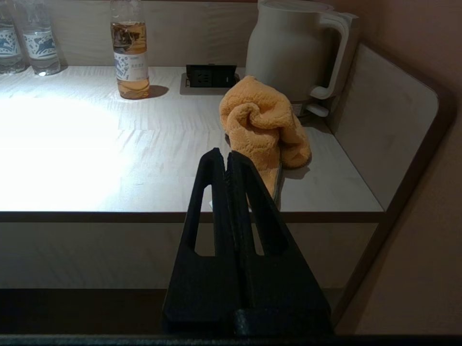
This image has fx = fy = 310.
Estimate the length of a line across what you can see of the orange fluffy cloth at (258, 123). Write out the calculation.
Physical size ≈ 15.3 cm
Edges: (230, 89), (296, 167)
Size in the image = √((296 − 230)² + (167 − 89)²) = 102 px
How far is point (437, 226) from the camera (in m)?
0.343
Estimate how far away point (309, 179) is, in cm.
44.1
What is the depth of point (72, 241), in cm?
40.8
